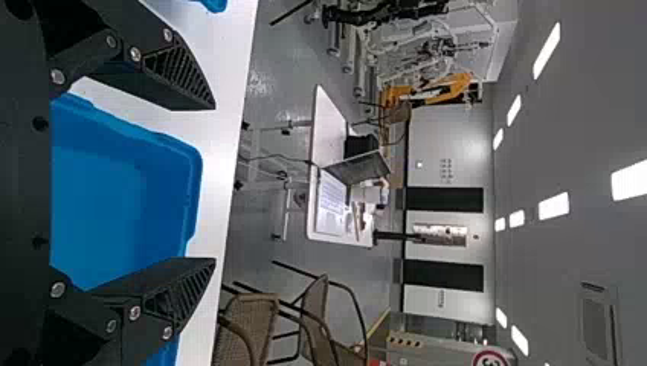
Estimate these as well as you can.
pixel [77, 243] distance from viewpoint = 0.37 m
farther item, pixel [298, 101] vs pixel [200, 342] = pixel [298, 101]
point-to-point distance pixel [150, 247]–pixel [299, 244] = 2.50 m
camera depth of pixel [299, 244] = 2.89 m
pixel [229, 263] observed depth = 1.96 m
